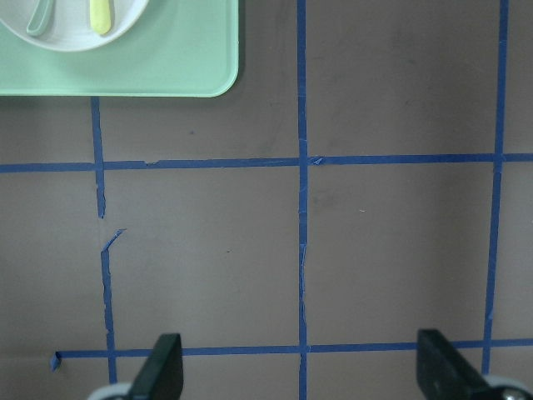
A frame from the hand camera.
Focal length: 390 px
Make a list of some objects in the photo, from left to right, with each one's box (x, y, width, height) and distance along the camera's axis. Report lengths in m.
1. light green tray: [0, 0, 238, 97]; 0.445 m
2. white plate: [0, 0, 148, 52]; 0.440 m
3. pale green utensil handle: [27, 0, 27, 37]; 0.436 m

